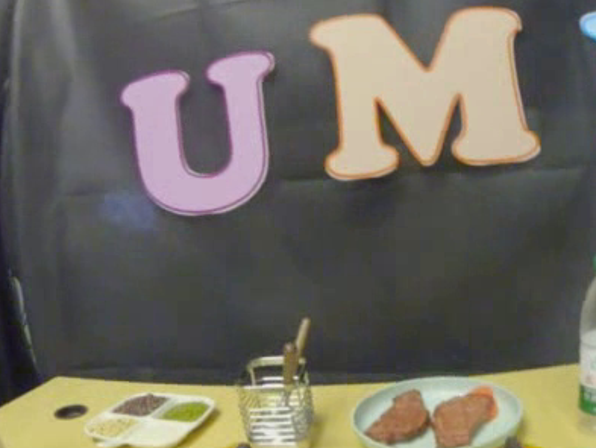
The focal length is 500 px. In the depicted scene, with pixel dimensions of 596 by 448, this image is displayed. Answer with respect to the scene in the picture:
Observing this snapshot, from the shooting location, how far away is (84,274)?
0.950 m

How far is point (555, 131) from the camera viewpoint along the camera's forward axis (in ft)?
2.449

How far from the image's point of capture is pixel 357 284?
82.7cm

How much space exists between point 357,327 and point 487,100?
1.627ft

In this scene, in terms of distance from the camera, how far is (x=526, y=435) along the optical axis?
0.460 meters

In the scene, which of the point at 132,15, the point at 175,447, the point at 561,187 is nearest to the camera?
the point at 175,447

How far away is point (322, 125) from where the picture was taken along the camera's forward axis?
83.8cm

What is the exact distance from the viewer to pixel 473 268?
0.780 metres

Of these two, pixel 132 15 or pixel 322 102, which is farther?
pixel 132 15

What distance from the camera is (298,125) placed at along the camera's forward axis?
84.9 cm

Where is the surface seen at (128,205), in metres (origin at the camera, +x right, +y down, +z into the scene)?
(-0.331, -0.044, 0.927)

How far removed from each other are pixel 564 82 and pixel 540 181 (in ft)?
0.692

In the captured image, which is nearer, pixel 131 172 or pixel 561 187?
pixel 561 187

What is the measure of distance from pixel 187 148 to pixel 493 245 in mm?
579

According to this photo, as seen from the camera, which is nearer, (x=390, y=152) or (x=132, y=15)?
(x=390, y=152)

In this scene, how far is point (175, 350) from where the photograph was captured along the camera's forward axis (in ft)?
2.968

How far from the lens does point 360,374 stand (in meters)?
0.822

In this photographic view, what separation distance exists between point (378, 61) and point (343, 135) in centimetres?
16.4

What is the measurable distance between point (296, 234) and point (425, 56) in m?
0.417

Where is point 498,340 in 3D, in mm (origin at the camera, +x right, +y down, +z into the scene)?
(335, 226, 769)

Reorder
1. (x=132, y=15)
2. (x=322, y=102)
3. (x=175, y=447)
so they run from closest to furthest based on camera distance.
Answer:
(x=175, y=447) < (x=322, y=102) < (x=132, y=15)

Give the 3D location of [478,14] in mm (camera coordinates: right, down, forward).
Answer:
(302, -436, 773)

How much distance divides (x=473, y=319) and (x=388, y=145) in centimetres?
36.6
